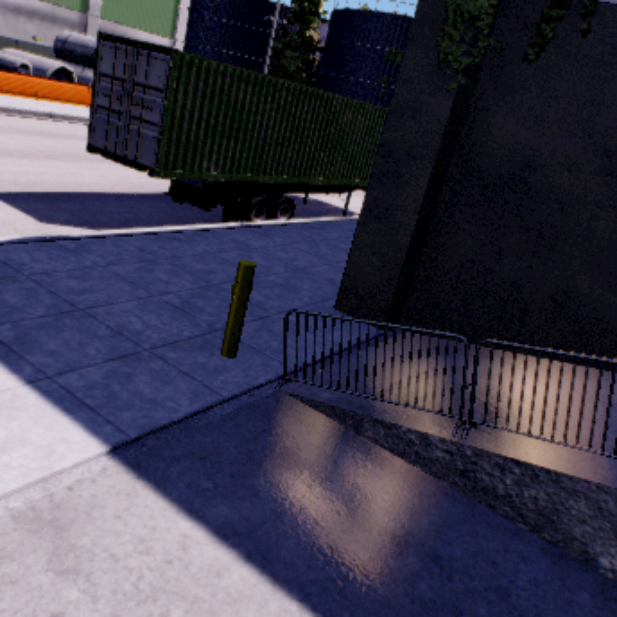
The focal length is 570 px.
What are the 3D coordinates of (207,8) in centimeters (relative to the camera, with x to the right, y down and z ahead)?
(-1177, -3437, 6612)

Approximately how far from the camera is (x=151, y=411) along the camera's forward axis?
17.9ft

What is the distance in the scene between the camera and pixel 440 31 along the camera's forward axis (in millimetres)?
7915

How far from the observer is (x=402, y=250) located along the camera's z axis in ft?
28.5

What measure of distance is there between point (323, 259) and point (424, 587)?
877 cm

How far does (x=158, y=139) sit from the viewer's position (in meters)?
11.1

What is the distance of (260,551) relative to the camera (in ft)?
13.7

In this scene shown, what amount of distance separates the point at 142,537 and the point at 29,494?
92 cm

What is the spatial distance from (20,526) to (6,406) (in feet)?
4.82

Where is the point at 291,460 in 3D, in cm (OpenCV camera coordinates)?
(-17, 142, 533)

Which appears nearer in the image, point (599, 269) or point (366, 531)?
point (366, 531)

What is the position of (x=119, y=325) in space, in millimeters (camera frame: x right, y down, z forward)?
(-2353, 218, 7009)

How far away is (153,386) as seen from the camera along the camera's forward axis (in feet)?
19.3

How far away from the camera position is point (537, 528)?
5.16 m

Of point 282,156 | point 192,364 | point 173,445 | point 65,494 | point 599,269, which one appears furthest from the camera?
point 282,156

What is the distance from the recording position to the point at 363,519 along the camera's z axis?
189 inches

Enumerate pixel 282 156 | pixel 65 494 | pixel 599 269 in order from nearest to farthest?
1. pixel 65 494
2. pixel 599 269
3. pixel 282 156

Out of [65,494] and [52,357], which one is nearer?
[65,494]

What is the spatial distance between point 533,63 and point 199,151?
22.6ft

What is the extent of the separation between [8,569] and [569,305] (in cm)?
728

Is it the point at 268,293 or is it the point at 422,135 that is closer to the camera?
the point at 422,135

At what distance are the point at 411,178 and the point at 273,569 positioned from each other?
19.8 feet

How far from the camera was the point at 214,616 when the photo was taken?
3569 millimetres
